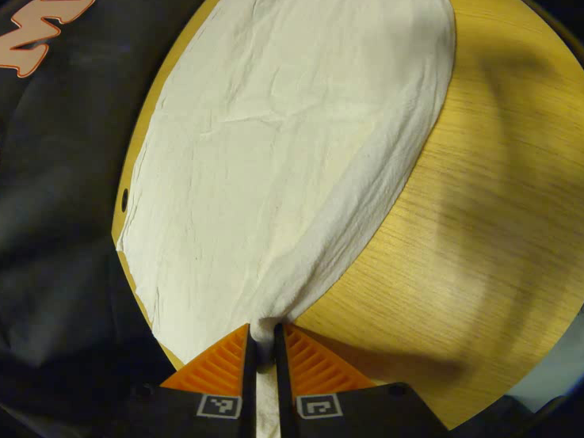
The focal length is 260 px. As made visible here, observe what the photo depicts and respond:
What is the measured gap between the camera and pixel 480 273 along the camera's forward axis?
0.077 m

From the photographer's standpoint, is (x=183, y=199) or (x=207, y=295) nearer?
(x=207, y=295)

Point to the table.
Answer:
(499, 194)

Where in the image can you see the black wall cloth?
(32, 233)

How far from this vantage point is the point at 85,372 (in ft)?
1.190

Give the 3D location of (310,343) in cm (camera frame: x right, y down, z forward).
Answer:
(1.0, 6.8, 10.9)

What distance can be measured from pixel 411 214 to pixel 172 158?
0.845 feet

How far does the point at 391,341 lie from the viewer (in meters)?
0.096

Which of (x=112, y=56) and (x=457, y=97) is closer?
(x=457, y=97)

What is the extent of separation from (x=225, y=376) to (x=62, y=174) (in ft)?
1.979

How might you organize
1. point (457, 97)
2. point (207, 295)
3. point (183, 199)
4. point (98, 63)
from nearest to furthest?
point (457, 97) → point (207, 295) → point (183, 199) → point (98, 63)

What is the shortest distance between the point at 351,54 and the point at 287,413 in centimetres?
19.3

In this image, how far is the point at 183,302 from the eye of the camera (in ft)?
0.692

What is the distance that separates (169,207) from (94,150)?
0.406 metres

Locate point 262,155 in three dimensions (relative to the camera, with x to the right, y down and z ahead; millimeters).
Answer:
(-19, -47, 161)

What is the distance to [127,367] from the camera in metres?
0.464

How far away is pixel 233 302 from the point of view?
16.4 centimetres

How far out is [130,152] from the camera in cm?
48.5

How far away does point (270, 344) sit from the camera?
0.118m
